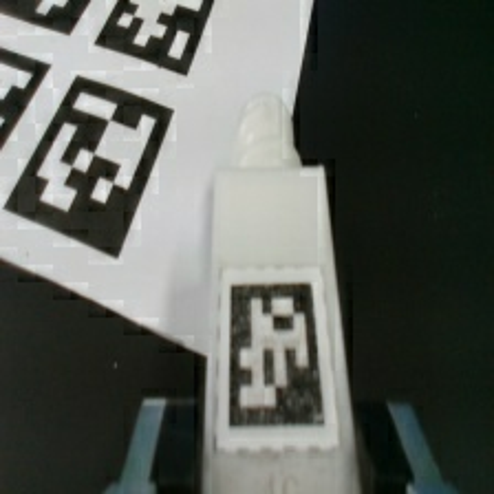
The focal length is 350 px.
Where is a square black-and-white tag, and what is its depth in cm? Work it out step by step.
Position in the image: (87, 179)
Edges: (42, 140), (144, 183)
Apparent size = sqrt((144 - 42)**2 + (183 - 140)**2) = 111 px
True size ~ 4.6 cm
Distance = focal length * true size / apparent size = 350 * 4.6 / 111 = 14.5 cm
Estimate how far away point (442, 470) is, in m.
0.098
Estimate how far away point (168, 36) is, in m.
0.171
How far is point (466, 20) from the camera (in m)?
0.180
